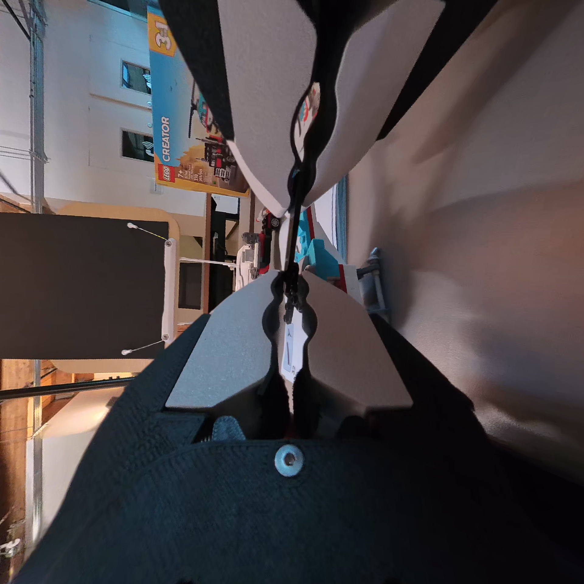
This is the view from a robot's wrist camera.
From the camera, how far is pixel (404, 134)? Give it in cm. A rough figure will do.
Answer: 14
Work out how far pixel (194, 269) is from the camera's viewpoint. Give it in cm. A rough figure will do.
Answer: 234
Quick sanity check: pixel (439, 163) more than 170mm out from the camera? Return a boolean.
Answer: false
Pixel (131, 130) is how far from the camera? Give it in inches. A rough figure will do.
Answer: 159
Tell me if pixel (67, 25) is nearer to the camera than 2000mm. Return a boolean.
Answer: false
